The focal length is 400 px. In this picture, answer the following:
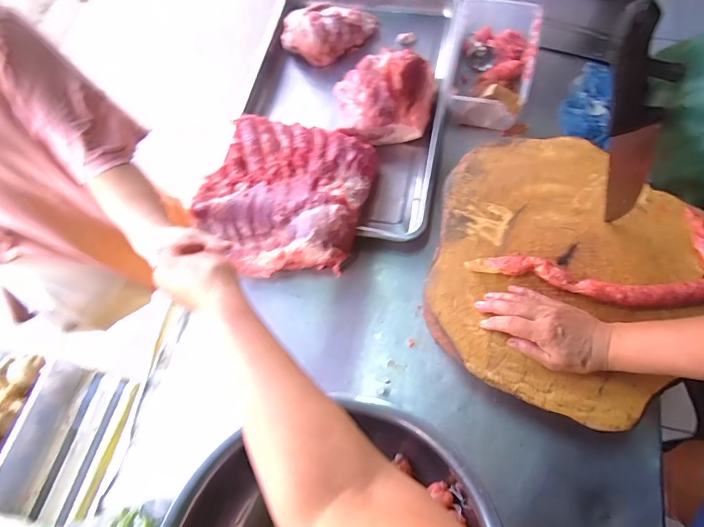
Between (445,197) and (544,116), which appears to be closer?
(445,197)

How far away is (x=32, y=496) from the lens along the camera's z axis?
638 mm

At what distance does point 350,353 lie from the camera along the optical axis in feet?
2.061

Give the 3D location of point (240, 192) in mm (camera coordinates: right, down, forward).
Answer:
(-175, -114, 668)

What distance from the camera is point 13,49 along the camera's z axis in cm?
53.8

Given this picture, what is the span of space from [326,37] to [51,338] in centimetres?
82.7

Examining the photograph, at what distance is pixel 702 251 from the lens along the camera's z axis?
1.609ft

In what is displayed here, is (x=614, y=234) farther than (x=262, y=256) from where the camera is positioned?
No

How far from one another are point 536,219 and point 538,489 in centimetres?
37.7

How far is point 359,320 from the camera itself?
0.649 m

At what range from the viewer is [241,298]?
402 millimetres

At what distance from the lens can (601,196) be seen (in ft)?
1.850

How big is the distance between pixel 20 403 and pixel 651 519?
884 mm

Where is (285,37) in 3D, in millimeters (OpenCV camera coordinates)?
(-128, -454, 819)

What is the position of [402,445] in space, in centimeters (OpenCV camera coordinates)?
(7.1, 24.4, 53.1)

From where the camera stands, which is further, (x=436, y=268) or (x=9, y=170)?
(x=9, y=170)

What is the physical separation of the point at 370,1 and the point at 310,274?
2.077ft

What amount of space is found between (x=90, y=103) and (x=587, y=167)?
2.408 ft

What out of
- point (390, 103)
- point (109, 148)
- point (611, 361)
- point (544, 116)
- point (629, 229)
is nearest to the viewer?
point (611, 361)

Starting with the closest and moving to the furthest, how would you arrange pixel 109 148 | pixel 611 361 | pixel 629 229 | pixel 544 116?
pixel 611 361, pixel 629 229, pixel 109 148, pixel 544 116

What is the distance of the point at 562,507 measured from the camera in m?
0.504

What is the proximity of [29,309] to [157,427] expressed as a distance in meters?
0.372

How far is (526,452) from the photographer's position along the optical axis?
53.4cm
